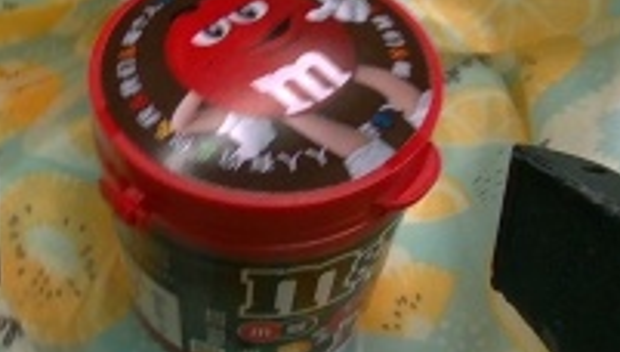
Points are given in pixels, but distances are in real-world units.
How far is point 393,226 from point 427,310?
0.051 meters

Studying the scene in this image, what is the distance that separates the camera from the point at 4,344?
0.111 meters

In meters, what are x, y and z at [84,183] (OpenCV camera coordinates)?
(-0.062, 0.002, 0.179)

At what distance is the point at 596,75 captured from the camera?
6.91 inches

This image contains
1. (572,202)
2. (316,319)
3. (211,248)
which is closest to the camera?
(572,202)

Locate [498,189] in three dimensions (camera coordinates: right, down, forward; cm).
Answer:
(4.8, 0.3, 18.7)

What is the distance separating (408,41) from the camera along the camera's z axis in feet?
0.419

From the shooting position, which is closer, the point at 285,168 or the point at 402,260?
the point at 285,168

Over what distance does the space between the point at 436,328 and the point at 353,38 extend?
3.05 inches

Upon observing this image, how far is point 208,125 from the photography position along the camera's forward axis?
4.37 inches

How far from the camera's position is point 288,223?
10.8 centimetres

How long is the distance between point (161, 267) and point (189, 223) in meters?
0.020

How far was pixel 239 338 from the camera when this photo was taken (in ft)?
0.452

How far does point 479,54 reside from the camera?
0.668 ft

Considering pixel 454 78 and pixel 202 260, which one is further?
pixel 454 78

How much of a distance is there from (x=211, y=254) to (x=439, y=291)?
7.8 cm

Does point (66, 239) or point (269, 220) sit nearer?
point (269, 220)

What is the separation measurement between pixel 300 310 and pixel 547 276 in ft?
0.164

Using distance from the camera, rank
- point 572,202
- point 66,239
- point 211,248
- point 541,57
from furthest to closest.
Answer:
point 541,57, point 66,239, point 211,248, point 572,202

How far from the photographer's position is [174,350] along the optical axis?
153 millimetres

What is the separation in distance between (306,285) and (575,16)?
0.112 meters

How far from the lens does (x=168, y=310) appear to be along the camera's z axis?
0.138 m

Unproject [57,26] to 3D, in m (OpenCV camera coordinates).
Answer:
(-0.072, -0.043, 0.180)
